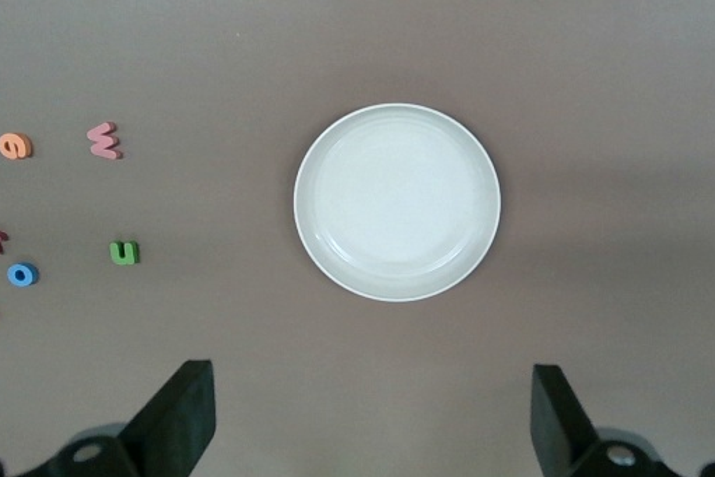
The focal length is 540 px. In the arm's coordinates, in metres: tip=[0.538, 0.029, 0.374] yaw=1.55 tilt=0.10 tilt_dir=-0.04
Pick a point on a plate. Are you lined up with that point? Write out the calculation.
Plate: pixel (396, 185)
Where the gripper would land: (399, 159)
Offset right in the image ≈ -0.003 m
Offset up in the image ≈ -0.026 m
Image right, in the arm's axes = (cos(yaw), sin(yaw)) = (cos(1.55), sin(1.55)) = (0.021, 1.000)
Image up, in the arm's axes = (-sin(yaw), cos(yaw)) = (-1.000, 0.021)
Move = offset right × image right + offset up × image up = -0.003 × (0.021, 1.000) + (-0.026) × (-1.000, 0.021) = (0.026, -0.004) m
Goal = tip + move = (0.538, 0.029) + (0.026, -0.004) = (0.564, 0.025) m
Length of the move = √(0.026² + (-0.004)²) = 0.026 m
Lined up (within 0.02 m)? 0.026 ≥ 0.02, so no
